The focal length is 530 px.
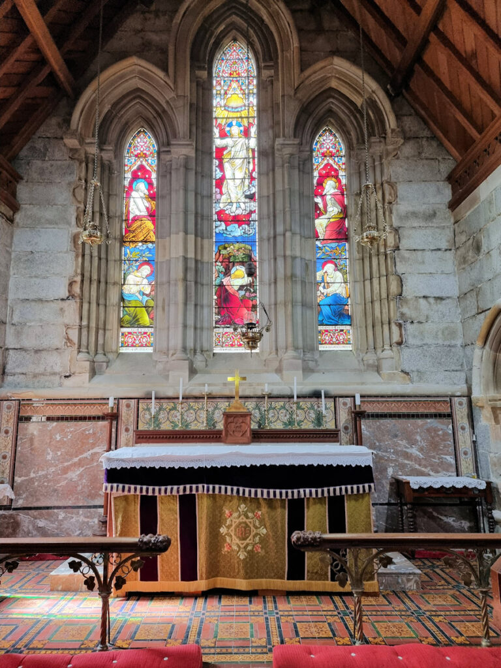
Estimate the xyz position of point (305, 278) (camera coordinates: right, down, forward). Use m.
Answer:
(0.73, -0.73, 7.01)

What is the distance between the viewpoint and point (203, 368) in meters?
6.73

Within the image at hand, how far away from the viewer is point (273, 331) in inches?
271

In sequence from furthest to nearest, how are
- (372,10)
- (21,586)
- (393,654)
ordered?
(372,10), (21,586), (393,654)

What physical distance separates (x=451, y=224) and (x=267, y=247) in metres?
2.42

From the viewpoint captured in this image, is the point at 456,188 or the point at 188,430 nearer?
the point at 188,430

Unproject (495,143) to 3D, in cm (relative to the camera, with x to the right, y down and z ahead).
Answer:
(266, -207, 572)

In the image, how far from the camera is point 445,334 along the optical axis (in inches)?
262

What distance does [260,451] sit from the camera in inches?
178

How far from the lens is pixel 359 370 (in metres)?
6.75

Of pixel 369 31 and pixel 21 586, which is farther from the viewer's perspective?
pixel 369 31

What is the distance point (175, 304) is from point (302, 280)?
5.56 feet

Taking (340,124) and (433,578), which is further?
(340,124)

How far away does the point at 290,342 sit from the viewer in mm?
6688

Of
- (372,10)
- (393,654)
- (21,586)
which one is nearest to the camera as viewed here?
(393,654)

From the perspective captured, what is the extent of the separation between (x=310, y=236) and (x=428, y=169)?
5.84 feet

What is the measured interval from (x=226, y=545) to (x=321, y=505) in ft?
2.85

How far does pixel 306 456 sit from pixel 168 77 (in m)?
5.56

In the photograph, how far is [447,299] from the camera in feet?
22.1

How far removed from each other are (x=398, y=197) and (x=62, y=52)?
465 centimetres

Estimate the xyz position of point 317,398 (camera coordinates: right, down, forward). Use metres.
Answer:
(0.81, 0.79, 6.40)

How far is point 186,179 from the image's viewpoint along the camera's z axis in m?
7.13

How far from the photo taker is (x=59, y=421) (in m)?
6.27
